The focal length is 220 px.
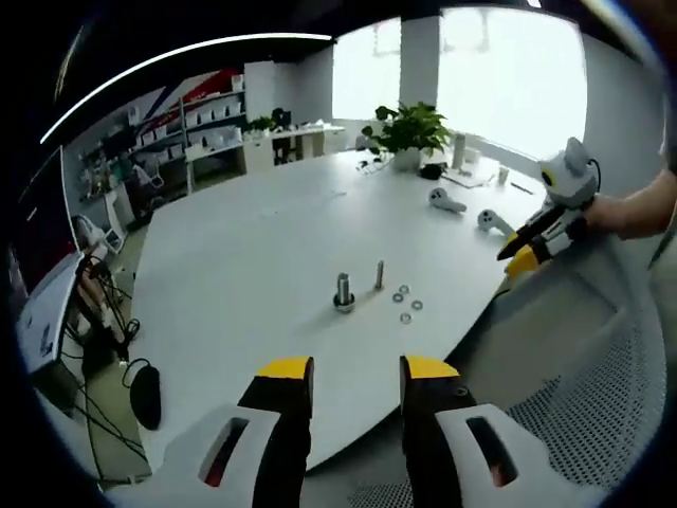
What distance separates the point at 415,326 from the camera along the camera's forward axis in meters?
0.344

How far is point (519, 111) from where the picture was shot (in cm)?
148.3

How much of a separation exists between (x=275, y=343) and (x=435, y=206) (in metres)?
0.637

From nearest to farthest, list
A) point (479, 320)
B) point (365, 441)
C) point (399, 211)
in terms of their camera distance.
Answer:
point (365, 441), point (479, 320), point (399, 211)

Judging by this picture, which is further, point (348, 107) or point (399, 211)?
point (348, 107)

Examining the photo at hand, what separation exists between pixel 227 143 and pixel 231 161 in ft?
6.523

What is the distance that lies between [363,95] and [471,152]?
2.701 meters

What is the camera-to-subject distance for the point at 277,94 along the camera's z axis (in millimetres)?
3991

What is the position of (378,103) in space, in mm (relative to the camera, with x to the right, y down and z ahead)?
(390, -2453, 2930)

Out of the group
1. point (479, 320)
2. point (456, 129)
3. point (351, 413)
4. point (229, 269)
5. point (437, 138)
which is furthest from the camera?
point (456, 129)

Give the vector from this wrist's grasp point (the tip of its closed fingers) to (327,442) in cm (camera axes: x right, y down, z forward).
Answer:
(-2.9, 17.3, 7.7)

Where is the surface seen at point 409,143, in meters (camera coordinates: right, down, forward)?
(0.260, -0.528, 0.916)

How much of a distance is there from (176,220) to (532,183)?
2.116 metres

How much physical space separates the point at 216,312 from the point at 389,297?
0.325 meters

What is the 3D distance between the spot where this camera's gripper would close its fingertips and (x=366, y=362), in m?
0.199

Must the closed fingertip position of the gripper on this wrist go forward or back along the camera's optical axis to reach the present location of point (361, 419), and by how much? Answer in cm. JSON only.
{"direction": "forward", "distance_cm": 10.4}

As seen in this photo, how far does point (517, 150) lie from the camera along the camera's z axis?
5.666ft

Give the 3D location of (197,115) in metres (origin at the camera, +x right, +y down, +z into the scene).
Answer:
(-3.356, -3.047, 3.191)

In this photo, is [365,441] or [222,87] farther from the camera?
[222,87]

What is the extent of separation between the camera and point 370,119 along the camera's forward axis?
10.436 ft

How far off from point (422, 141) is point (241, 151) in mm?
2676

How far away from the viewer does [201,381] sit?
0.799 ft

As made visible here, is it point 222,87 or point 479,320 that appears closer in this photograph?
point 479,320

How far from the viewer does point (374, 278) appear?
43.3cm

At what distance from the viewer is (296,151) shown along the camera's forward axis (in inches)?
145.20

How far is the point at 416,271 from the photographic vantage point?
0.450m

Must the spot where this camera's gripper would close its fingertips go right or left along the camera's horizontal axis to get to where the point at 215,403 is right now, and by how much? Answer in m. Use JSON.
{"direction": "left", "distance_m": 0.193}
